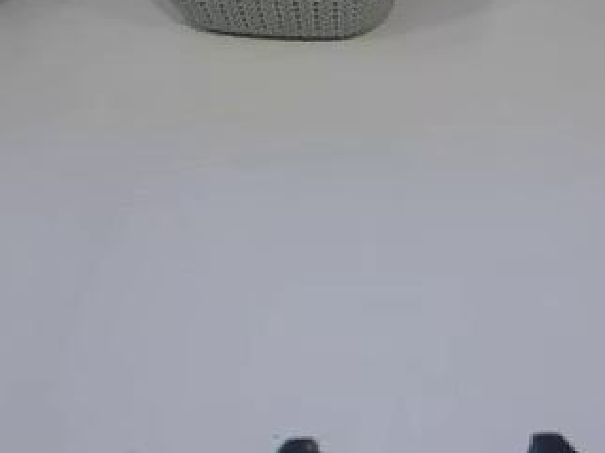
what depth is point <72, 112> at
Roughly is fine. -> approximately 0.51 m
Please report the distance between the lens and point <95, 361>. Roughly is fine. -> approximately 0.40 m
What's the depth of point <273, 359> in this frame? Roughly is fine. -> approximately 0.39 m
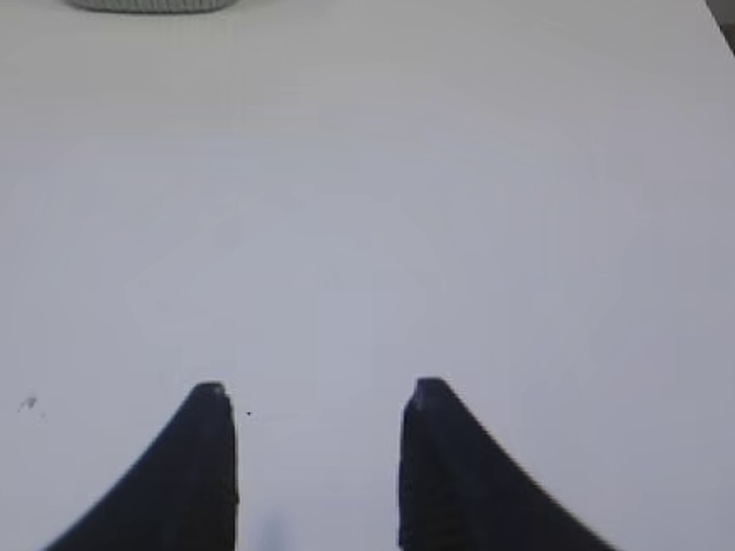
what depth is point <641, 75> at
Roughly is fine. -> approximately 0.50 m
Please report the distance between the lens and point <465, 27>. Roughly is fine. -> approximately 0.51 m
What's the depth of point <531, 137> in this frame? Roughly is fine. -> approximately 0.46 m
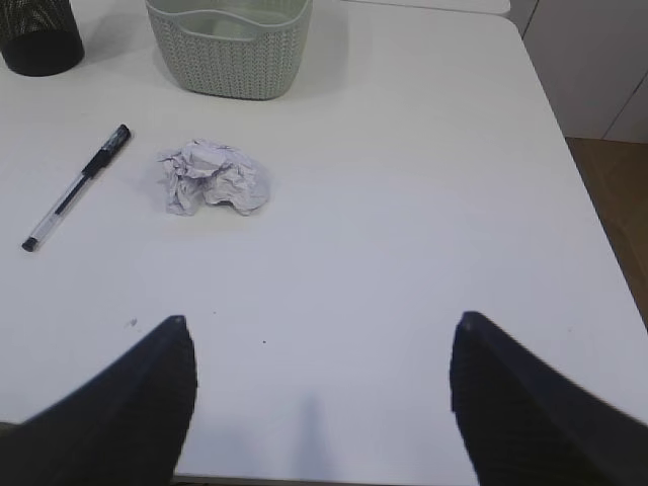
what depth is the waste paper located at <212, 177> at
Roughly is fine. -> approximately 0.41 m
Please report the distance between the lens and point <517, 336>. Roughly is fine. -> approximately 0.37 m
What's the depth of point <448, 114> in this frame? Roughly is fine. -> approximately 0.54 m
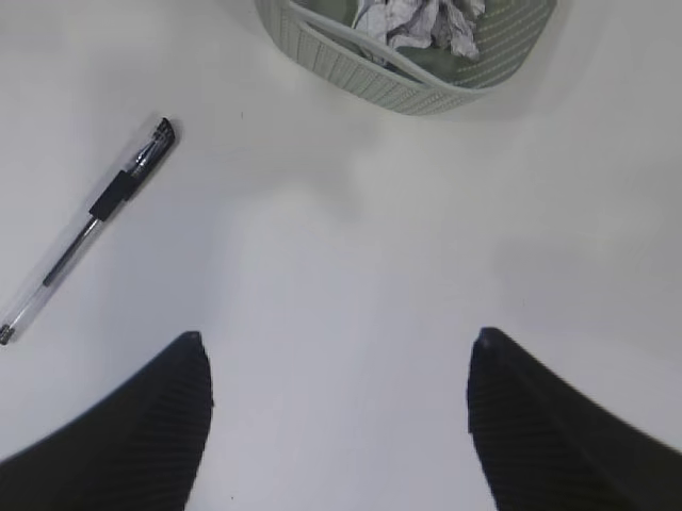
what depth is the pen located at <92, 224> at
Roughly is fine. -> approximately 0.30 m
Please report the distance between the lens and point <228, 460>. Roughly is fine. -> approximately 0.30 m
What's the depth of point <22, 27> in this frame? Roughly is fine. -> approximately 0.30 m
